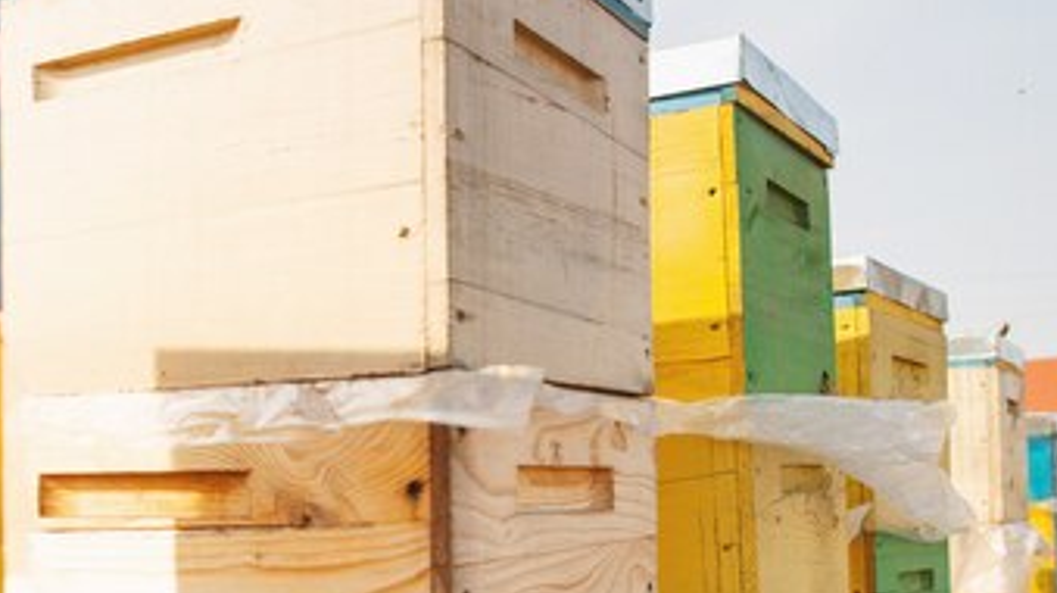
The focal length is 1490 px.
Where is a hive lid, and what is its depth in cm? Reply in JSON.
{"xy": [740, 70], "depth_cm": 153.9}
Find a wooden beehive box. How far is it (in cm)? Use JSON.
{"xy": [743, 494], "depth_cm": 151.5}
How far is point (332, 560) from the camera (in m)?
1.01
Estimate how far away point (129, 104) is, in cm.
109.9
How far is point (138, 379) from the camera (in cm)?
108.9
